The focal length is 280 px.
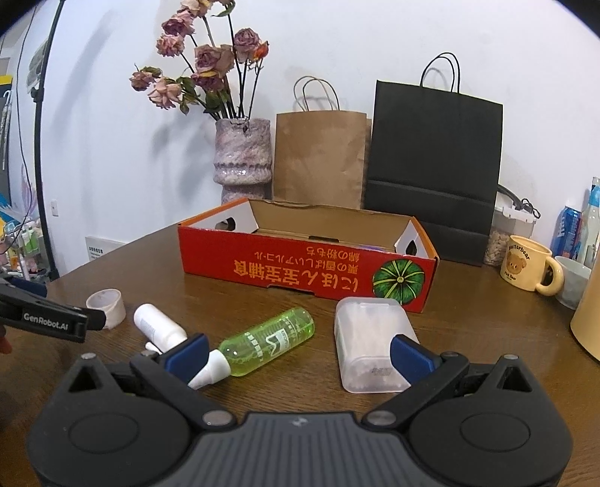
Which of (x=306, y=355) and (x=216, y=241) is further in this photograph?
(x=216, y=241)

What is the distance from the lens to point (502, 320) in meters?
0.294

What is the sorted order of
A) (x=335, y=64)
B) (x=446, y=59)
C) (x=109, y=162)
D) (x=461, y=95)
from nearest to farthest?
(x=461, y=95), (x=446, y=59), (x=335, y=64), (x=109, y=162)

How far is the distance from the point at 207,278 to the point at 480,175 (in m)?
0.495

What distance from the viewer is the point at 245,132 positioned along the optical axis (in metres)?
0.518

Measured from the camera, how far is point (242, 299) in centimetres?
32.3

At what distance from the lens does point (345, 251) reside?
30.0cm

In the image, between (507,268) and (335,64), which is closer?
(507,268)

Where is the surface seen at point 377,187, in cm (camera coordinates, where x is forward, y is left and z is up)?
(48.9, -14.1, 15.6)

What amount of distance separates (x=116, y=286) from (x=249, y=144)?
382mm

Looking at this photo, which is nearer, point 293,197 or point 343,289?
point 343,289

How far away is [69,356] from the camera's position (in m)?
0.194

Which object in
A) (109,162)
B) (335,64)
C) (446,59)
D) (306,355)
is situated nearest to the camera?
(306,355)

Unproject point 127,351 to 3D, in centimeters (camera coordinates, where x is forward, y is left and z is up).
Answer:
(21.9, 16.4, -7.6)

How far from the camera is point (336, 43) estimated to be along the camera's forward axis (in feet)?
1.582

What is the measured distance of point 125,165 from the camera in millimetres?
795

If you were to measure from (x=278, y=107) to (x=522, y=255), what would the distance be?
612 millimetres

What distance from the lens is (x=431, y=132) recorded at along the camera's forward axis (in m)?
0.420

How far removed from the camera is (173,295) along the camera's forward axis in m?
0.319

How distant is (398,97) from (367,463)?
1.779 ft

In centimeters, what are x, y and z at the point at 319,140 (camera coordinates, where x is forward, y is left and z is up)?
(53.6, -3.9, 27.2)

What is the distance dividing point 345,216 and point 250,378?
37.6 cm

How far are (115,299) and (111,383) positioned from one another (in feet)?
0.845
